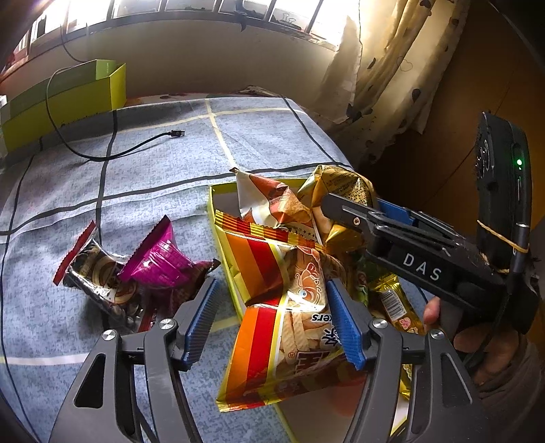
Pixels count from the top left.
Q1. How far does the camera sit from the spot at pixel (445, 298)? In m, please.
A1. 0.070 meters

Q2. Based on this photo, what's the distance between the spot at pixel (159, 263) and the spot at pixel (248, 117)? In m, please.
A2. 0.298 meters

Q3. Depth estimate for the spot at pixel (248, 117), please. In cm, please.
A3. 33.0 centimeters

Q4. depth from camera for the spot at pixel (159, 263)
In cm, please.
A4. 13.3 centimeters

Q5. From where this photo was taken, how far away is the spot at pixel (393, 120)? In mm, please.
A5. 634 millimeters

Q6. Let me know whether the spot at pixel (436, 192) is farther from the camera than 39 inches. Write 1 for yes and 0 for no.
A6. 0

